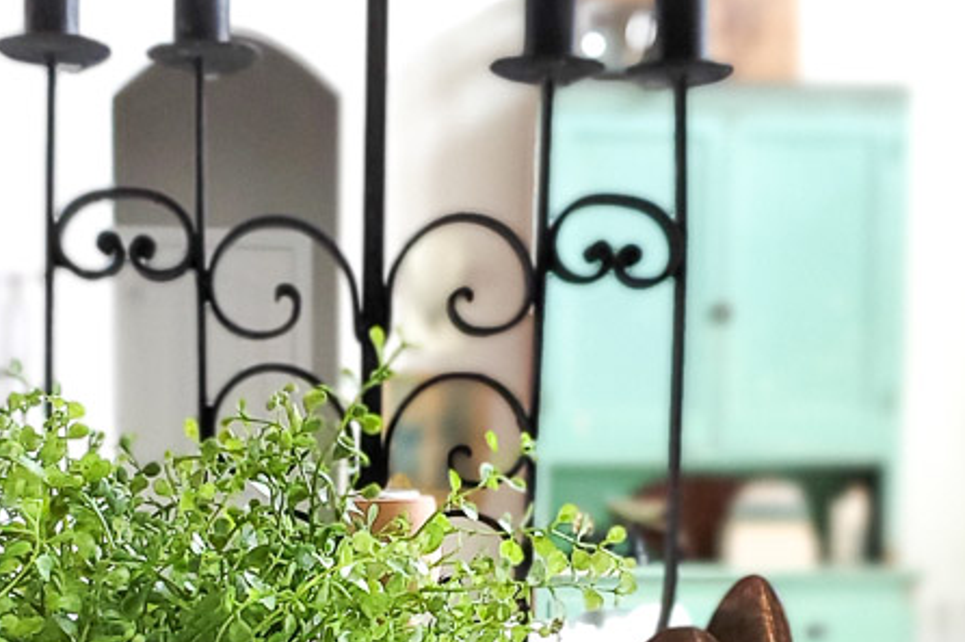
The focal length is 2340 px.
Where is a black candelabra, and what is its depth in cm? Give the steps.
Pixel: (377, 271)
Endpoints: (1, 50), (682, 245)
Span in the image = sqrt((682 - 1)**2 + (245 - 50)**2) = 708 px
True span ~ 35.4 cm
Distance from the camera = focal length * true span / span in the image = 2340 * 35.4 / 708 = 117.0 cm
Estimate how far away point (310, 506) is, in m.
0.765
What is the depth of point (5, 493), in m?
0.718
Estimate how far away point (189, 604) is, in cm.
71.7
